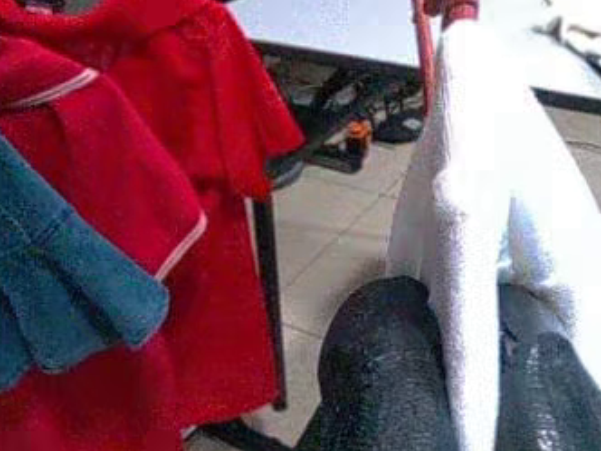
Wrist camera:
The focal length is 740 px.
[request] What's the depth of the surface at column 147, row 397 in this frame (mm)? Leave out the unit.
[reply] 897
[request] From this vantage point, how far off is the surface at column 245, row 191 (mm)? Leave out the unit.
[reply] 886
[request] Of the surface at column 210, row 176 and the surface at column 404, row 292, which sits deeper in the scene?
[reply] surface at column 210, row 176
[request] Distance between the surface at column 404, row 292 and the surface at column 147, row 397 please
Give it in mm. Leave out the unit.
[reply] 868
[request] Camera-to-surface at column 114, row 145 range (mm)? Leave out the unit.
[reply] 732
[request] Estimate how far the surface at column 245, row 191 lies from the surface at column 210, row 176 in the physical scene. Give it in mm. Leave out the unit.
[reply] 44
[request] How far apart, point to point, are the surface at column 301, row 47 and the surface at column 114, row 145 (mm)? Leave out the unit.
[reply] 259
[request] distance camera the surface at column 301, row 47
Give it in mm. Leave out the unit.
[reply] 870
